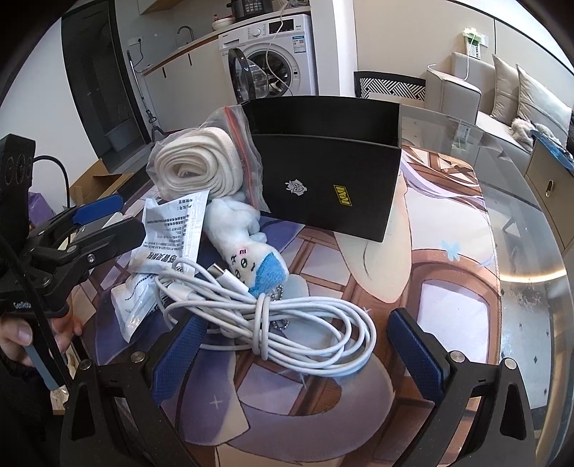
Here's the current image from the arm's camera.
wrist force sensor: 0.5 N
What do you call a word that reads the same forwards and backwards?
It's called a palindrome.
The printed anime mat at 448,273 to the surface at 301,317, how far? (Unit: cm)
10.8 cm
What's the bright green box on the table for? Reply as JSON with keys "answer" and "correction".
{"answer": null, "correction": "The box on the table is black, not bright green, and its purpose isn't clear from the photo."}
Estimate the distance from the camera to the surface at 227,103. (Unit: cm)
137.5 cm
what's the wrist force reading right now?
0.5 N
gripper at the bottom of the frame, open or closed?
Open, jaws wide apart
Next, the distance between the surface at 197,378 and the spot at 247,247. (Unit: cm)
8.7 cm
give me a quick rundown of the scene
A gripper is over a glass-edged table covered with a printed surface, facing a bundle of white cord, a few packets and an open-topped box. A hand is holding another black device at the left. Behind the table are a washing machine, a counter and a seat with cushions.
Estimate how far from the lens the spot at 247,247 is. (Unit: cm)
12.7 cm
